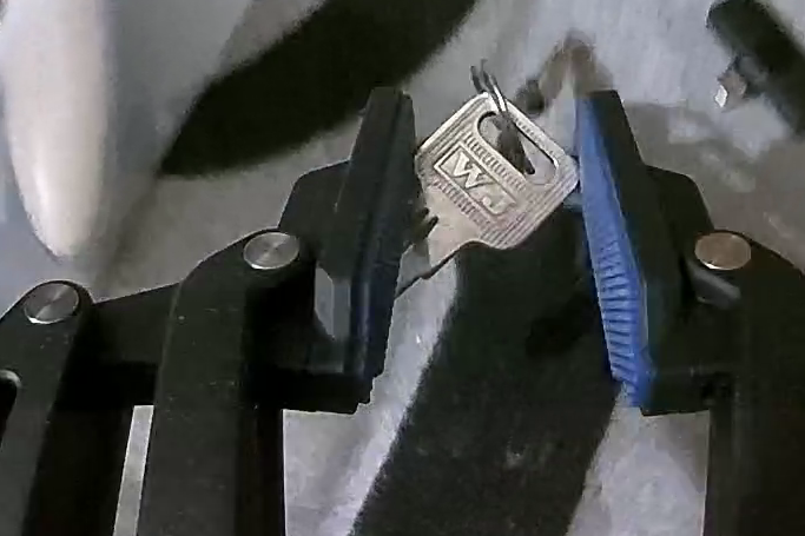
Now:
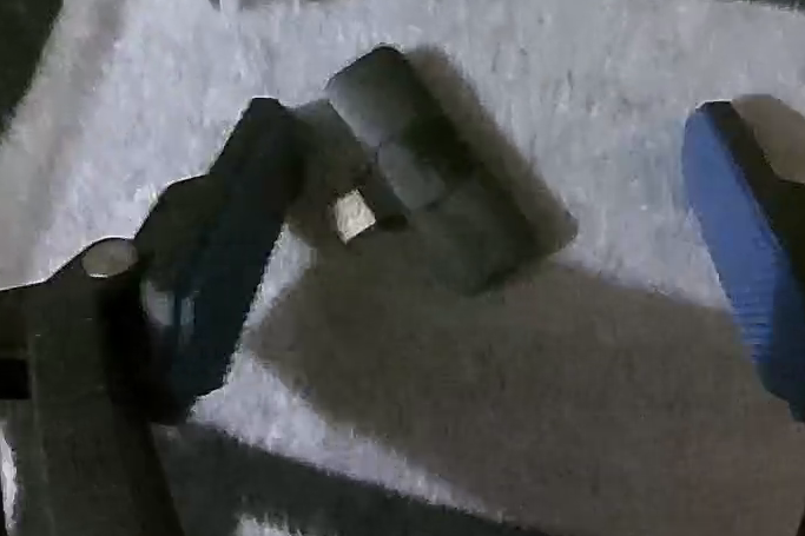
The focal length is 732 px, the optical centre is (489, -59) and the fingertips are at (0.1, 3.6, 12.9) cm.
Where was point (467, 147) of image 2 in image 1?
[795, 52]
